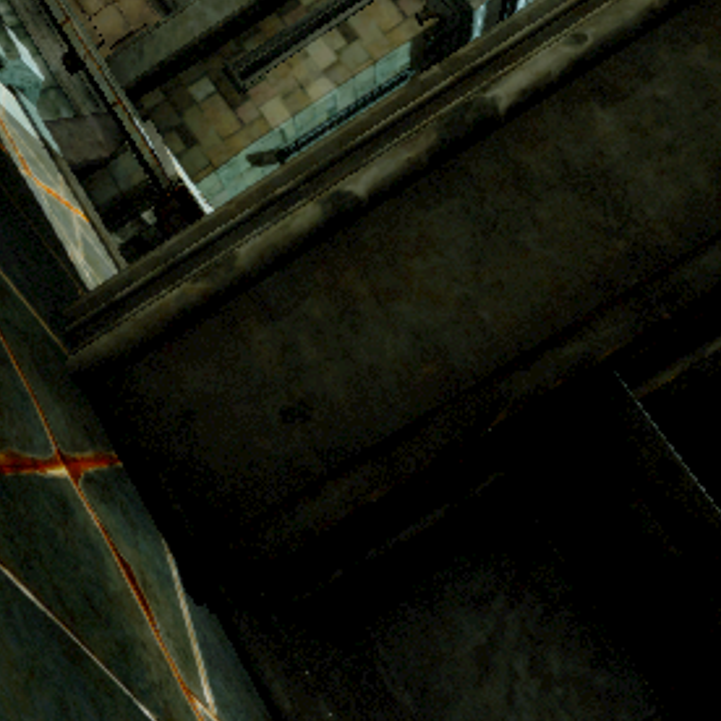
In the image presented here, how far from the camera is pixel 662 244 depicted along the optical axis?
1790mm

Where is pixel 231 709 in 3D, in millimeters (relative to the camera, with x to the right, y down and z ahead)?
(-251, 640, 1590)

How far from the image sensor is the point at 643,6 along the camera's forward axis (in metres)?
1.81

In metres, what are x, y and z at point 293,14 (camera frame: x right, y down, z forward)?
(-0.95, -4.82, 11.24)

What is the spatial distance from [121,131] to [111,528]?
8.56 m

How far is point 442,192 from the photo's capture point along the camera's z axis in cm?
182

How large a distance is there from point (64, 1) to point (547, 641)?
10.7m

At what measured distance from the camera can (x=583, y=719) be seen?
6.20 ft

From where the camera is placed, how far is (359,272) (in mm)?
1806

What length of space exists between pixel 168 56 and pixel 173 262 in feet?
32.0

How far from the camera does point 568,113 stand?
1.82 meters

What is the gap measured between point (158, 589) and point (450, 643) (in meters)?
0.68

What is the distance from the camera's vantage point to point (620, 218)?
5.90ft

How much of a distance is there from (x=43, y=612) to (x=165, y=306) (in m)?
0.82

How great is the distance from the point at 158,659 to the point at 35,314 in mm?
808

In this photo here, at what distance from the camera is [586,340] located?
1.74 metres

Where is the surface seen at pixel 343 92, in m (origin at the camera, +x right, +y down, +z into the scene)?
(-0.28, -3.72, 11.38)

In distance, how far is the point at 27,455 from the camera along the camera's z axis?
1.34 m
